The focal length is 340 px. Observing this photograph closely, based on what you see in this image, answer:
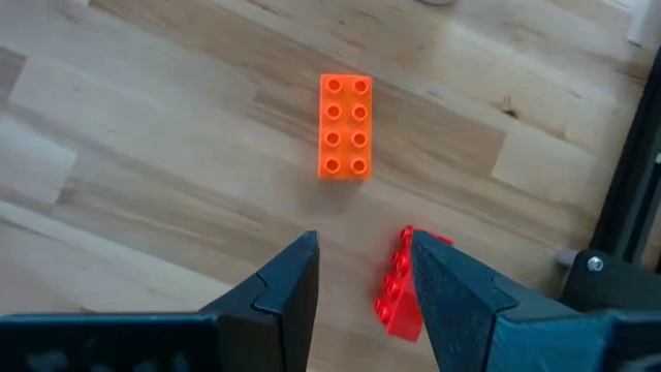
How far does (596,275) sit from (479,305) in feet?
0.689

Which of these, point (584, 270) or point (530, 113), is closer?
point (584, 270)

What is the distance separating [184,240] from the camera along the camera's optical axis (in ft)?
0.711

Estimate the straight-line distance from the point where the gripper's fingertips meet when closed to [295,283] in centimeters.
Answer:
4.3

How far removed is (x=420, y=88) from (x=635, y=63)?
0.553ft

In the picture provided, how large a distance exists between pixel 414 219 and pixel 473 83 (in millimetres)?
106

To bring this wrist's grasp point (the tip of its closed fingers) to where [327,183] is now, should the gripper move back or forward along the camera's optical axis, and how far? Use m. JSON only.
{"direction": "forward", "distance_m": 0.118}

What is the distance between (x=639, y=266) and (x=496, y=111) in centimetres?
14.1

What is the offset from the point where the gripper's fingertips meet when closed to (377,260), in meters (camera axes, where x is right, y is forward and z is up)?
(0.017, 0.120, -0.032)

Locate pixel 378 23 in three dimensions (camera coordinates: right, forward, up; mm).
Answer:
(29, 232, 114)

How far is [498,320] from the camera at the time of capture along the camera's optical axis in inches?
2.27

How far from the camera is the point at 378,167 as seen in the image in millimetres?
230

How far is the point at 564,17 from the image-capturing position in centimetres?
24.6

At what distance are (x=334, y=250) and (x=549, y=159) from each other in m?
0.170

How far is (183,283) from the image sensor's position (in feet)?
0.709

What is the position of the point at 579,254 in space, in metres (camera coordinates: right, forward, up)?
(0.160, 0.218, -0.044)

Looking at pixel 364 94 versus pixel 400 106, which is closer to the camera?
pixel 364 94

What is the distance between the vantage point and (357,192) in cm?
22.8

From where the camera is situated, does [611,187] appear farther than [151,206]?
Yes

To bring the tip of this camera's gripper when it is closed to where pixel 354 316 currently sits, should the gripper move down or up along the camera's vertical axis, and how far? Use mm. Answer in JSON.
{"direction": "down", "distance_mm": 69}

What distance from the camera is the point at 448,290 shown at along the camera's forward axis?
7.6 cm

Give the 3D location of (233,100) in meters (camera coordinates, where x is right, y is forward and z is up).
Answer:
(-0.068, 0.222, 0.057)

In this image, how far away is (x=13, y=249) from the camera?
20.6cm

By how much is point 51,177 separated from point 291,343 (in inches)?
8.85

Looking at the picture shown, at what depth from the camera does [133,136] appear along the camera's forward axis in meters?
0.215
